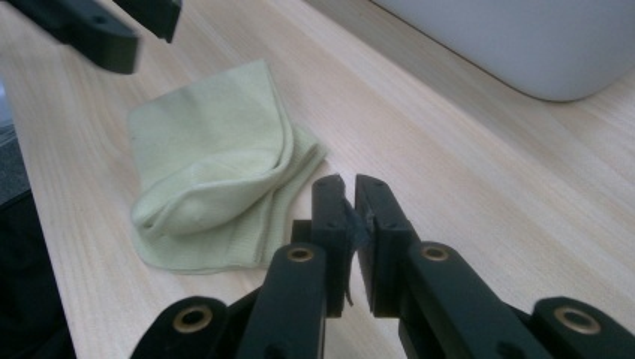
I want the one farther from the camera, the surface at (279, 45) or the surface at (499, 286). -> the surface at (279, 45)
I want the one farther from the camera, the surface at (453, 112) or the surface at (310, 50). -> the surface at (310, 50)
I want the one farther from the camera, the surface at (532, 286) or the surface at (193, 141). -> the surface at (193, 141)
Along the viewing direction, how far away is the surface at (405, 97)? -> approx. 18.5cm
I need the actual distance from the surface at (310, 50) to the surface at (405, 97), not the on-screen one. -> approx. 7.2cm
